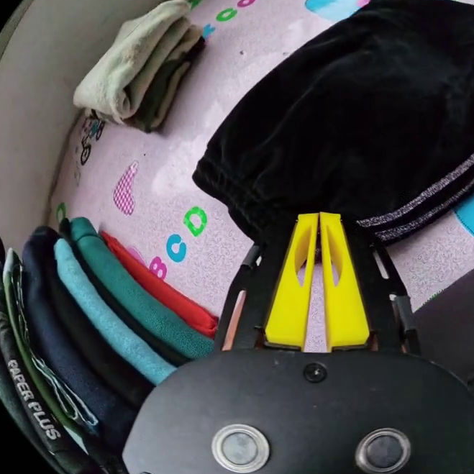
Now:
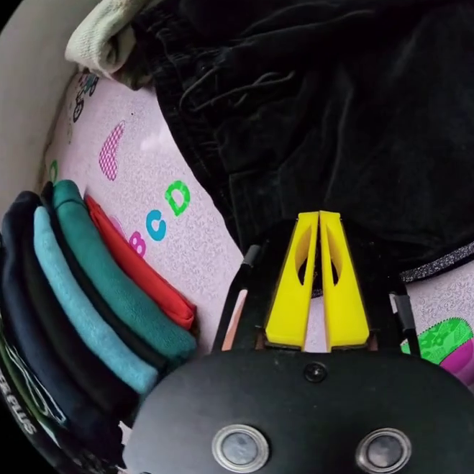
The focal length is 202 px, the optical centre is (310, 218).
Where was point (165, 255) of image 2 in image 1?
[186, 274]
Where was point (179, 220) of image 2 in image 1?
[198, 240]
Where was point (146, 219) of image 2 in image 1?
[166, 244]
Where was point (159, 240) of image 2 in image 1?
[180, 261]
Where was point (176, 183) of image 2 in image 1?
[193, 208]
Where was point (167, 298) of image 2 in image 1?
[191, 312]
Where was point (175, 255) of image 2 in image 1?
[195, 272]
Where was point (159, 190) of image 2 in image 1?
[177, 217]
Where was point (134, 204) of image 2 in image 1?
[153, 233]
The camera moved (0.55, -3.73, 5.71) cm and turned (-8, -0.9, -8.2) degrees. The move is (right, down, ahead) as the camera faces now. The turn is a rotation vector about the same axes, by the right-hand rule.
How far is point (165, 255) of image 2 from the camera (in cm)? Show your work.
In image 1: (186, 274)
Lens distortion: too large to triangulate
Depth by eye: about 27.5 cm
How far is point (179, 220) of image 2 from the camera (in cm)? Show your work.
In image 1: (198, 240)
Lens distortion: too large to triangulate
Depth by eye: about 26.1 cm
